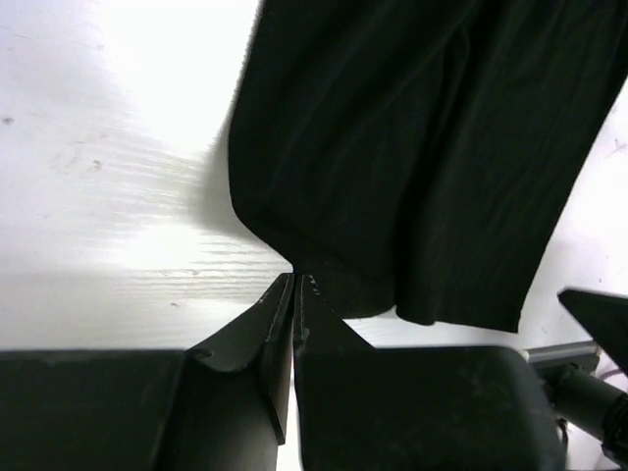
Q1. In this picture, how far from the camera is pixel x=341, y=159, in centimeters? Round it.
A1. roughly 21 cm

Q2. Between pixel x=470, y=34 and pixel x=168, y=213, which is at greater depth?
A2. pixel x=470, y=34

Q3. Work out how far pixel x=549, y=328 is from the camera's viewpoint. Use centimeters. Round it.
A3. roughly 43 cm

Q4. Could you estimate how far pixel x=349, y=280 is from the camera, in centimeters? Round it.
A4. roughly 24 cm

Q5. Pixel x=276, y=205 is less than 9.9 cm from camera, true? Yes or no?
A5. no

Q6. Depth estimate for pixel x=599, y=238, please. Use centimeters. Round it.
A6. roughly 43 cm

